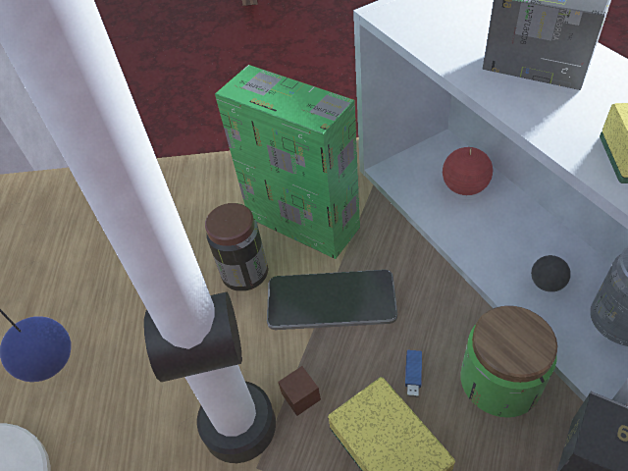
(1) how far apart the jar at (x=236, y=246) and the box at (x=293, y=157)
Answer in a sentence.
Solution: Measured point to point, the jar at (x=236, y=246) and the box at (x=293, y=157) are 4.8 inches apart.
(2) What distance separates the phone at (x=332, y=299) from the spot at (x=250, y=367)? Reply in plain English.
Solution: Straight-line distance, the phone at (x=332, y=299) to the spot at (x=250, y=367): 5.0 inches.
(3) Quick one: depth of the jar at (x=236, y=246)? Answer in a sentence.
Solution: The image puts the jar at (x=236, y=246) at a depth of 26.2 inches.
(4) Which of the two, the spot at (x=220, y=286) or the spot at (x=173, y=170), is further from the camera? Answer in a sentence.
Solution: Of the spot at (x=220, y=286) and the spot at (x=173, y=170), the one sitting further away is the spot at (x=173, y=170).
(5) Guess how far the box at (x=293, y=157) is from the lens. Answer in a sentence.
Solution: In this image, the depth of the box at (x=293, y=157) is roughly 25.5 inches.
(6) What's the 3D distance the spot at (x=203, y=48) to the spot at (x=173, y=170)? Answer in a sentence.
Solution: The straight-line distance between the spot at (x=203, y=48) and the spot at (x=173, y=170) is 68.9 inches.
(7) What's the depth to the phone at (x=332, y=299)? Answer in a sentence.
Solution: The range from the camera to the phone at (x=332, y=299) is 27.8 inches.
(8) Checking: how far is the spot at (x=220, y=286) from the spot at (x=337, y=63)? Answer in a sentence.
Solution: The straight-line distance between the spot at (x=220, y=286) and the spot at (x=337, y=63) is 69.4 inches.
